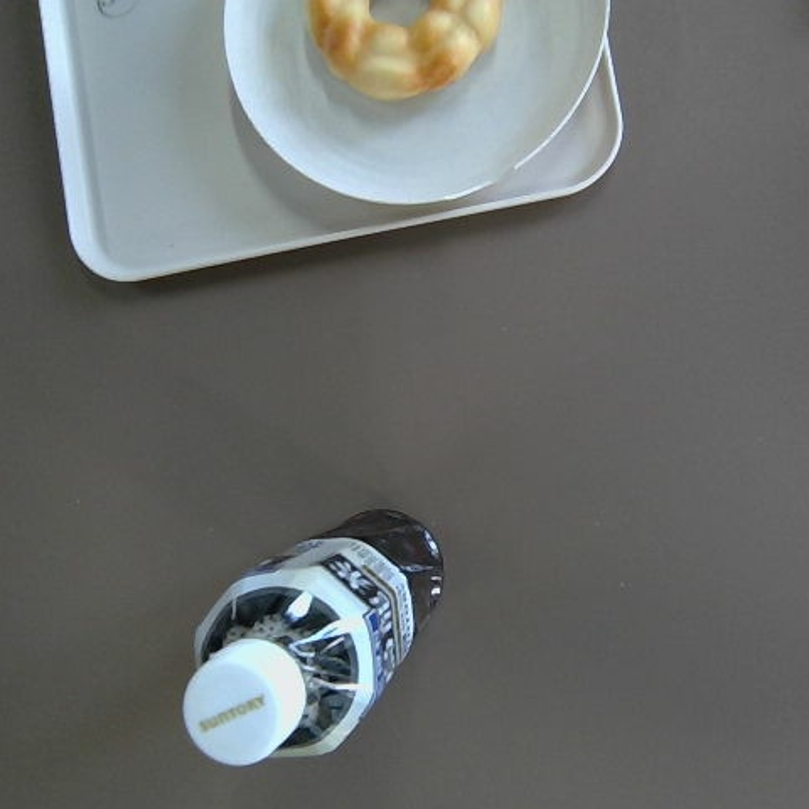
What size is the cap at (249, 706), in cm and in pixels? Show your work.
Real span ≈ 3.0 cm
Endpoints: (205, 662), (284, 741)
Span in the image = √((284 - 205)² + (741 - 662)²) = 112 px
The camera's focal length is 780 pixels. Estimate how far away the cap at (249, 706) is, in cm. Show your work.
Distance from the camera = focal length × real span / span in the image = 780 × 3.0 / 112 = 20.9 cm
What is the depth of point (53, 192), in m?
0.45
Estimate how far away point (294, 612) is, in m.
0.24
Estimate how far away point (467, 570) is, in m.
0.41
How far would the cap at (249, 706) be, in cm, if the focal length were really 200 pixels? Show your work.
Distance from the camera = focal length × real span / span in the image = 200 × 3.0 / 112 = 5.4 cm
